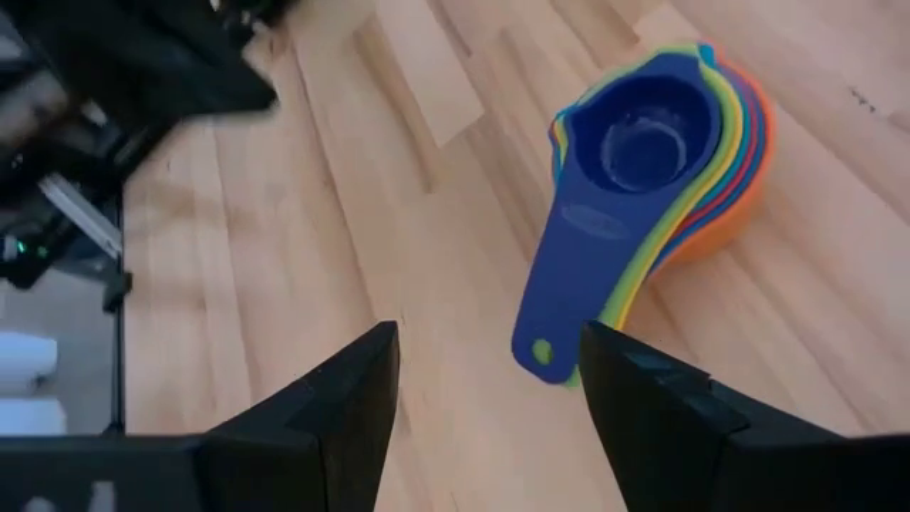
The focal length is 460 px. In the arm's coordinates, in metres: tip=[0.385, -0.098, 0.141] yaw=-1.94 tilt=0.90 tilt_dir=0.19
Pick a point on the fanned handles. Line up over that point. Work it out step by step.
Fanned handles: pixel (570, 307)
Spot straight below the gripper: (637, 386)
Error right in the picture ≈ -0.005 m
Error up in the picture ≈ 0.025 m
Picture right, in the arm's axes = (cos(yaw), sin(yaw)) = (cos(-1.94), sin(-1.94)) = (-0.361, -0.933)
Picture up, in the arm's axes = (-sin(yaw), cos(yaw)) = (0.933, -0.361)
Move = error right × picture right + error up × picture up = -0.005 × (-0.361, -0.933) + 0.025 × (0.933, -0.361) = (0.025, -0.004) m
New position = tip + move = (0.385, -0.098) + (0.025, -0.004) = (0.410, -0.102) m
Length of the move = √(0.025² + (-0.004)²) = 0.025 m
Lined up already (within 0.02 m)? 0.025 ≥ 0.02, so no
